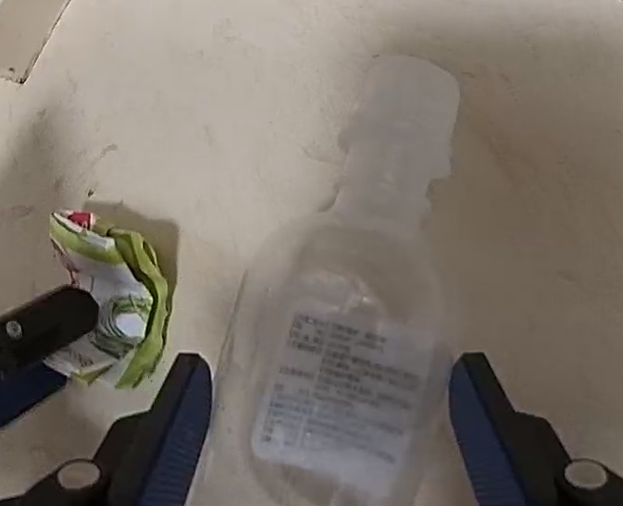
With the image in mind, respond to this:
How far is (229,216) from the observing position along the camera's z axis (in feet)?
0.633

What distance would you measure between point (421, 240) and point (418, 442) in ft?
0.181

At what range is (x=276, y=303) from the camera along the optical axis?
0.134m

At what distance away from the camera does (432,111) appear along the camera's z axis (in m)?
0.154

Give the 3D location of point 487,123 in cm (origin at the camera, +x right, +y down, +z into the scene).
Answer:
(5.2, -3.8, 15.8)

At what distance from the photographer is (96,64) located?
0.838 feet

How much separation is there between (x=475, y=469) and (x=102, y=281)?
0.143m

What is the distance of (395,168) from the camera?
15.0 centimetres

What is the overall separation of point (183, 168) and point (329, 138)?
0.199 ft

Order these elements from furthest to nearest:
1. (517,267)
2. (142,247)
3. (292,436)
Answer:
(142,247) > (517,267) > (292,436)

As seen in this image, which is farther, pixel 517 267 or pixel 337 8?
pixel 337 8

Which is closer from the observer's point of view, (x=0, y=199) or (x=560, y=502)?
(x=560, y=502)

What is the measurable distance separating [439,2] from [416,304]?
107 millimetres

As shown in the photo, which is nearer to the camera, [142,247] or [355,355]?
[355,355]

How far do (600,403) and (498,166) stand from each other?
72mm

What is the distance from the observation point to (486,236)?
15.1 cm

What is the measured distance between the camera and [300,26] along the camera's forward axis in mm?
199

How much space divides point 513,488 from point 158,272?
0.142 m

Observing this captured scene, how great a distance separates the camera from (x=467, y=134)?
0.524 ft

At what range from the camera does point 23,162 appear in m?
0.265

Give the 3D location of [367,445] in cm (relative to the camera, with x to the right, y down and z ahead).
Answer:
(1.2, 4.3, 12.0)

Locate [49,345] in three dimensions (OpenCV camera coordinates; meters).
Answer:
(-0.084, 0.031, 0.168)

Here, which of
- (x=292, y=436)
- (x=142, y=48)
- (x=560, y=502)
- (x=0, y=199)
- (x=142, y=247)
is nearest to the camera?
(x=560, y=502)
